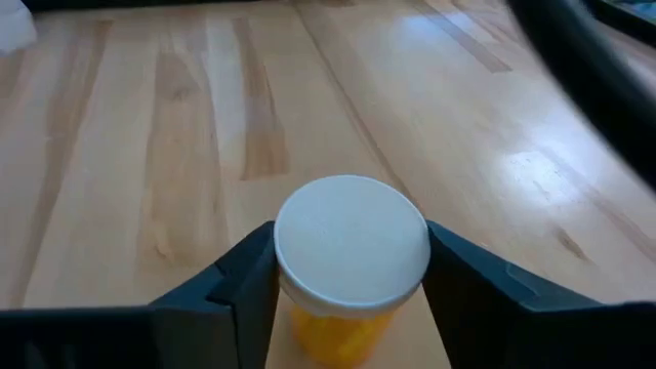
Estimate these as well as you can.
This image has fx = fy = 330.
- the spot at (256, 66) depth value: 28.8 centimeters
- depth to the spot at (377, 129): 23.5 centimeters
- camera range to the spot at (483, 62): 31.2 centimeters
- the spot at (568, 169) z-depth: 21.5 centimeters
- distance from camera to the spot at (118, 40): 31.0 centimeters
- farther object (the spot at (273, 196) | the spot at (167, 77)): the spot at (167, 77)
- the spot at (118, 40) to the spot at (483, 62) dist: 34.3 centimeters
